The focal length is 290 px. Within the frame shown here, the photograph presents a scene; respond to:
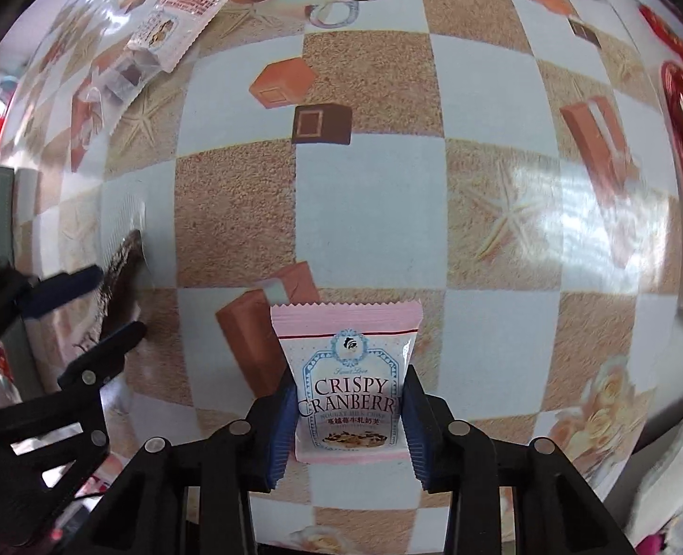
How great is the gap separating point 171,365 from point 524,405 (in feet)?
0.682

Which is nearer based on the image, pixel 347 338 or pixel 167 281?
pixel 347 338

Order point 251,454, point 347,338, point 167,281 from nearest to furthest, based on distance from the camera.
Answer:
point 251,454 → point 347,338 → point 167,281

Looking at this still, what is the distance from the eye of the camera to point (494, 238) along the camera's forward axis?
0.127 m

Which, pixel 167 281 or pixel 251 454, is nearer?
pixel 251 454

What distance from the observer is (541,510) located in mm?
36

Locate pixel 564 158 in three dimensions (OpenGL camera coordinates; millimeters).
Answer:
(123, 69, -118)

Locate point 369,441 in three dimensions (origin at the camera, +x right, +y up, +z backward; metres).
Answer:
(0.011, -0.065, -0.103)

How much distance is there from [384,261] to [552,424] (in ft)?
0.504

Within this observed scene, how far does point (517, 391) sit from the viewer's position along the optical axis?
0.439 ft

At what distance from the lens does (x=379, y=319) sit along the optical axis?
100 millimetres

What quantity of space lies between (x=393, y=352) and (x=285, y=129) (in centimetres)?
11.2

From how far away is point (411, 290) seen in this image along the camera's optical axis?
132mm

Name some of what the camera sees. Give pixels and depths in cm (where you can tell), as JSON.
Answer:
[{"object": "stick", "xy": [120, 269]}, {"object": "pink Crispy Cranberry nougat packet", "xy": [347, 376], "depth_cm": 9.9}]

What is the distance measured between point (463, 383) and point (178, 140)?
0.663 feet

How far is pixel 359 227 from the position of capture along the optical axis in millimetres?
131

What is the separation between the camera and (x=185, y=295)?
14.0cm

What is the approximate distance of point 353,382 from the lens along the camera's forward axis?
0.327ft
